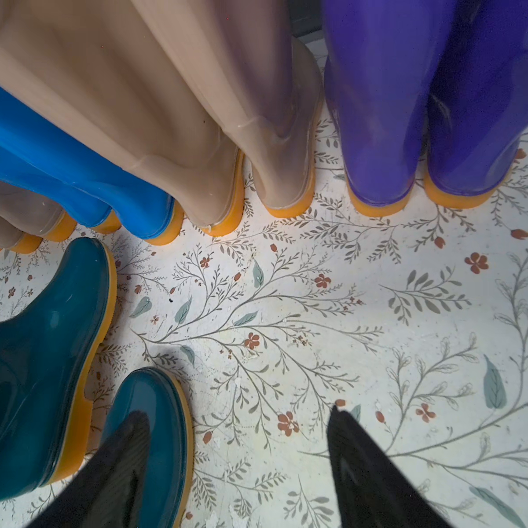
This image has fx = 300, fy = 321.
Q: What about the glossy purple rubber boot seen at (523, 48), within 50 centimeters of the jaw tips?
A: Yep.
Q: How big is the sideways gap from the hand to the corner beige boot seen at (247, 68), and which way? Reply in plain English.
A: 0.2 centimeters right to line up with the corner beige boot seen at (247, 68).
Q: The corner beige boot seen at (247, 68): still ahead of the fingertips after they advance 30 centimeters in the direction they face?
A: Nope.
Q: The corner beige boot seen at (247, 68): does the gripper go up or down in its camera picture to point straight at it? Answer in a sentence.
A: Go up.
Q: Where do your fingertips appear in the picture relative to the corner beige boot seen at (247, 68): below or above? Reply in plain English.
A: In the picture, the fingertips are below the corner beige boot seen at (247, 68).
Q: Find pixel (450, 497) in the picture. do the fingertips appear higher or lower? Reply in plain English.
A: The fingertips are higher in the picture.
